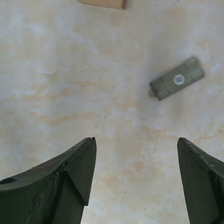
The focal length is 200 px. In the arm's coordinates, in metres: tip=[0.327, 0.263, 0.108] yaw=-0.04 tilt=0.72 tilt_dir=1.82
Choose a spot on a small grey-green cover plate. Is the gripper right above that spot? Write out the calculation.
Small grey-green cover plate: pixel (176, 78)
Where the gripper would land: (155, 117)
Error right in the image ≈ 0.022 m
Error up in the image ≈ 0.045 m
Image right, in the arm's axes = (cos(yaw), sin(yaw)) = (cos(-0.04), sin(-0.04)) = (0.999, -0.040)
Image up, in the arm's axes = (-sin(yaw), cos(yaw)) = (0.040, 0.999)
Move = error right × image right + error up × image up = 0.022 × (0.999, -0.040) + 0.045 × (0.040, 0.999) = (0.024, 0.044) m
Goal = tip + move = (0.327, 0.263) + (0.024, 0.044) = (0.351, 0.307) m
Length of the move = √(0.024² + 0.044²) = 0.050 m
Lined up (within 0.02 m)? 0.050 ≥ 0.02, so no
